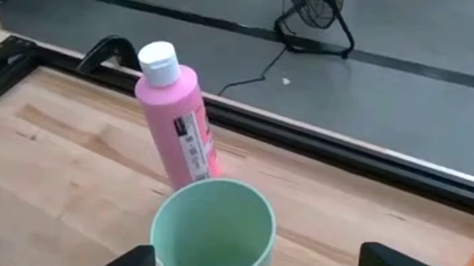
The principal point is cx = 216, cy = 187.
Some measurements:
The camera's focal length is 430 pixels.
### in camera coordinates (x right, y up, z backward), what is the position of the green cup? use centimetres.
(-0.8, -2.6, -32.4)

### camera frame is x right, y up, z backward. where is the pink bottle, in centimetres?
(-4.3, 7.2, -32.1)

